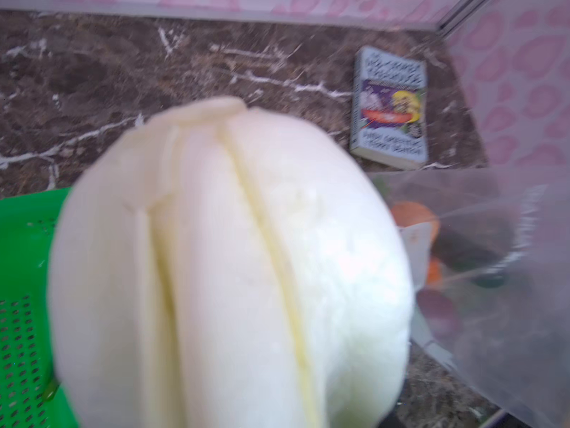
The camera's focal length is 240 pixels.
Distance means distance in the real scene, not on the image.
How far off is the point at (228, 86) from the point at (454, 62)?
about 623 millimeters
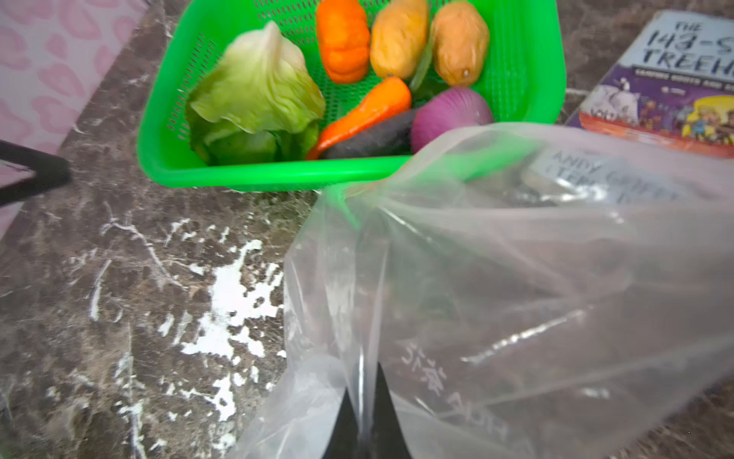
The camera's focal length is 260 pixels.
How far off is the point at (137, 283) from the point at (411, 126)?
about 385 millimeters
